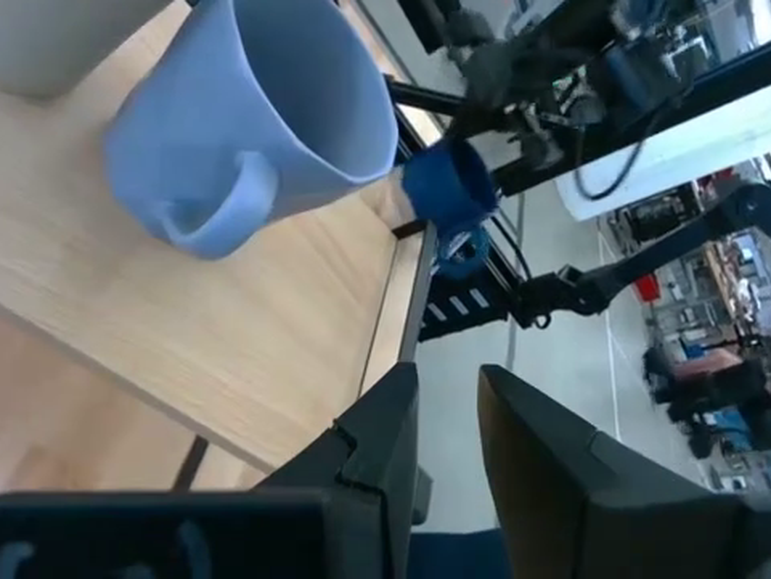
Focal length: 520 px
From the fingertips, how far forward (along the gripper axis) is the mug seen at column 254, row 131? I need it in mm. 80
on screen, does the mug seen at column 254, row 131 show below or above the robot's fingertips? above
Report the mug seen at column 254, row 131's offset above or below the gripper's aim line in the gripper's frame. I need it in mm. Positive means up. 48
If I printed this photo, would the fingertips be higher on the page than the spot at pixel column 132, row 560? yes
